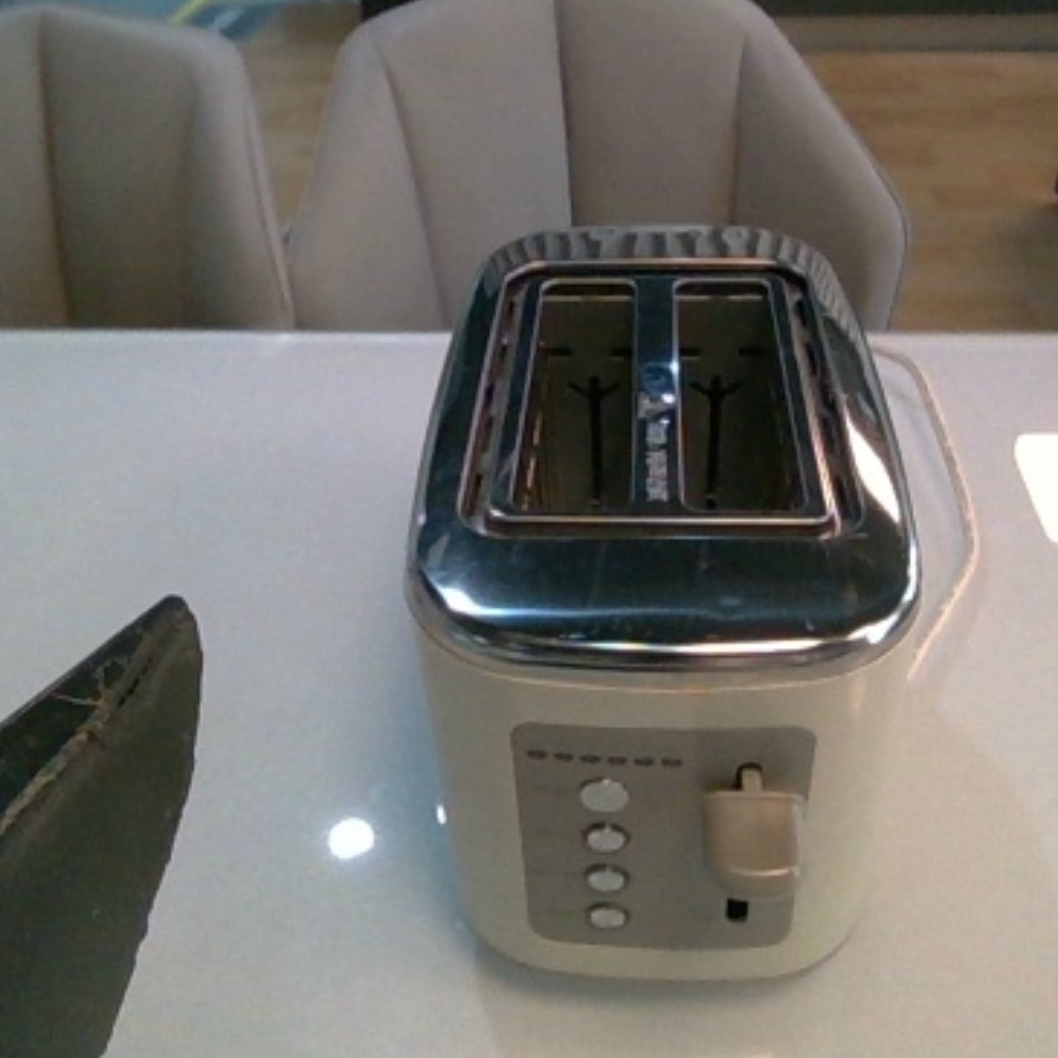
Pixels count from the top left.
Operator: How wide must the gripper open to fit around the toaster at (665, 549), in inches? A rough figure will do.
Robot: 6 inches wide.
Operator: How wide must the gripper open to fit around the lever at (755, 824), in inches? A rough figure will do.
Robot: 1 inch wide.
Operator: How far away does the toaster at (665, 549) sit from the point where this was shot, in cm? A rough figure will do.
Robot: Maybe 33 centimetres.
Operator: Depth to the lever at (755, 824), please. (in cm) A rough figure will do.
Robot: The depth is 33 centimetres.
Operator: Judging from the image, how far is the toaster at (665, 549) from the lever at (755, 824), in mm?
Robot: ~83 millimetres
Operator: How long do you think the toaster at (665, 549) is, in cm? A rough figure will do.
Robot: Around 28 centimetres long.
